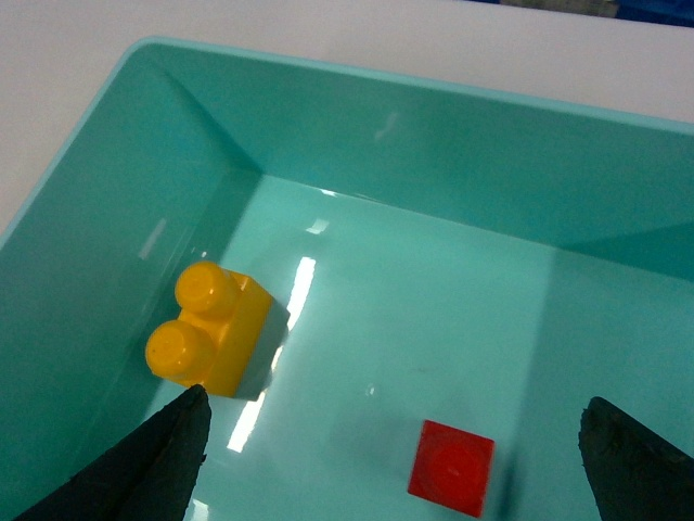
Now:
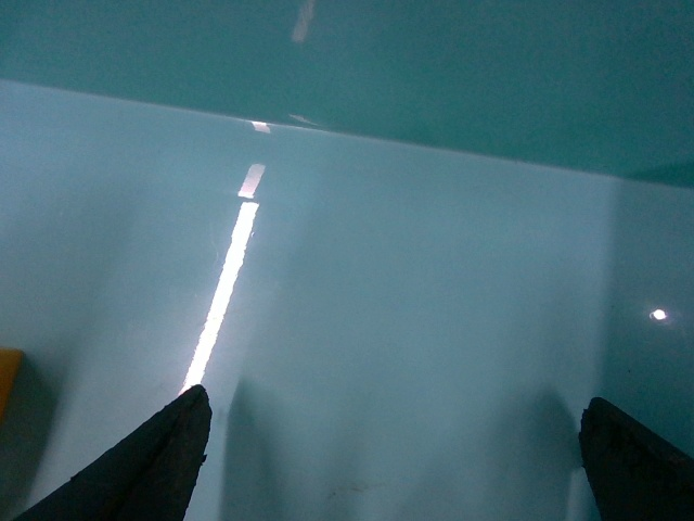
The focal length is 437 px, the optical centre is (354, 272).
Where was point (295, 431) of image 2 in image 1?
[398, 328]
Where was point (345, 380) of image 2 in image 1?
[424, 309]
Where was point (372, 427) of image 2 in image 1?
[434, 330]
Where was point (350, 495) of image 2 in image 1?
[421, 358]
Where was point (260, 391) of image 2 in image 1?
[384, 309]
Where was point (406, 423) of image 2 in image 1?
[450, 331]
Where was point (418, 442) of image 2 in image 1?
[454, 339]
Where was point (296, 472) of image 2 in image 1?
[397, 346]
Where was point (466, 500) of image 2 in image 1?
[474, 366]
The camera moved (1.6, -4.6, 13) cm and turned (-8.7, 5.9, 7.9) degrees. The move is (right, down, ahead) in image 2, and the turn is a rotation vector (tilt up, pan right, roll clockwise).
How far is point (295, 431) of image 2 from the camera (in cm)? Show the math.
In image 1: (398, 328)
Lens distortion: small
With the camera's turn undone = (398, 328) rotated by (8.7, -5.9, -7.9) degrees = (355, 258)
Shift in y = 258 - 431 = -173 px
Pixels from centre = 258 - 272 = -14 px
Depth = (focal length · move down - pixels from centre · move ahead) / shift = (437 · (-4.6) - (-14) · 13) / (-173) = (-2010.2 - (-182)) / (-173) = -1828.2 / (-173) = 10.6 cm
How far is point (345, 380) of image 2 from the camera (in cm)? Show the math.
In image 1: (424, 309)
Lens distortion: small
With the camera's turn undone = (424, 309) rotated by (8.7, -5.9, -7.9) degrees = (378, 236)
Shift in y = 236 - 380 = -144 px
Pixels from centre = 236 - 272 = -36 px
Depth = (focal length · move down - pixels from centre · move ahead) / shift = (437 · (-4.6) - (-36) · 13) / (-144) = (-2010.2 - (-468)) / (-144) = -1542.2 / (-144) = 10.7 cm
